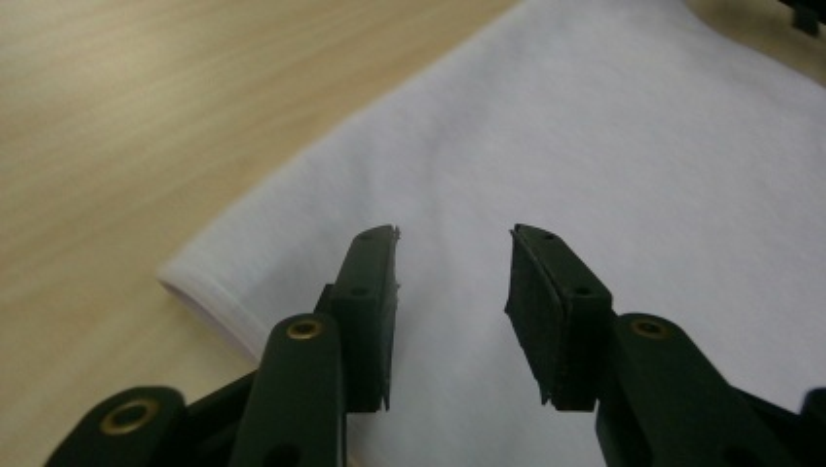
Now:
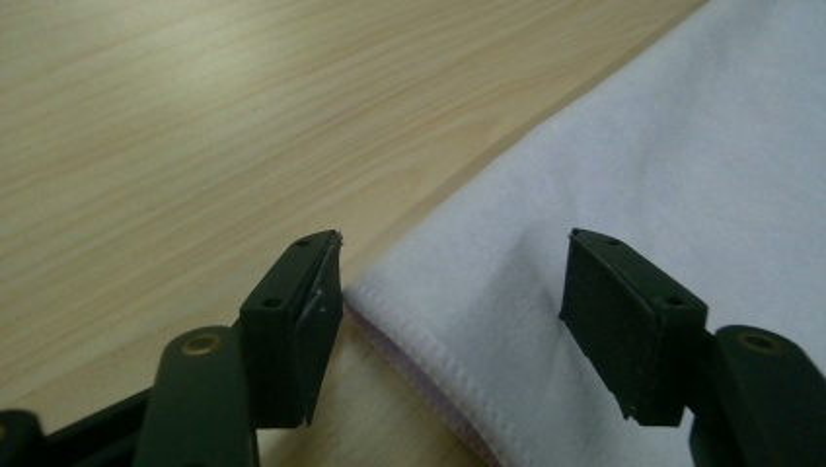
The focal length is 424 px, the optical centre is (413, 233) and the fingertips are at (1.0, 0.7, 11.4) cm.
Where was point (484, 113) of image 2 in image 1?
[306, 111]
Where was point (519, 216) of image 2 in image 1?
[314, 193]
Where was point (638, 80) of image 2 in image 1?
[433, 77]
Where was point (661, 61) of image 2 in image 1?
[456, 60]
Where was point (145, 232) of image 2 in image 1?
out of view
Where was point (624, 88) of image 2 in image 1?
[420, 83]
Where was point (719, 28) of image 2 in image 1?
[516, 29]
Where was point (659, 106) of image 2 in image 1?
[452, 96]
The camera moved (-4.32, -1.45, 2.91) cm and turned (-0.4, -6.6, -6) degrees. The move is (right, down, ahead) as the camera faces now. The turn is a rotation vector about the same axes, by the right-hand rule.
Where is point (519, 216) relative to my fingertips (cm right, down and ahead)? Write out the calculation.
In image 1: (314, 193)
Lens distortion: small
With the camera's turn undone = (314, 193) rotated by (0.4, 6.6, 6) degrees = (369, 183)
Shift in x = 369 - 519 = -150 px
Pixels from centre = 369 - 413 = -44 px
Depth = (focal length * move right - pixels from centre * move ahead) / shift = (424 * (-4.32) - (-44) * 2.91) / (-150) = (-1831.68 - (-128.04)) / (-150) = -1703.64 / (-150) = 11.4 cm
Right of the camera = (x - centre x) * depth / focal length = (519 - 413) * 11.4 / 424 = 2.9 cm
Down from the camera = (y - centre y) * depth / focal length = (216 - 233) * 11.4 / 424 = -0.5 cm
Offset = (right, down, depth) - fingertips = (2.9, -0.5, 11.4) - (1.0, 0.7, 11.4) = (1.9, -1.2, 0.0) cm
Between the fingers? maybe
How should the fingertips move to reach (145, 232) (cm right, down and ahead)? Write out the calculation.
In image 1: out of view, so can't triangulate
Depth by eye ~ 12.2 cm
Right of the camera = (x - centre x) * depth / focal length = (145 - 413) * 12.2 / 424 = -7.7 cm
Down from the camera = (y - centre y) * depth / focal length = (232 - 233) * 12.2 / 424 = 0.0 cm
Offset = (right, down, depth) - fingertips = (-7.7, 0.0, 12.2) - (1.0, 0.7, 11.4) = (-8.7, -0.7, 0.8) cm
Between the fingers? no
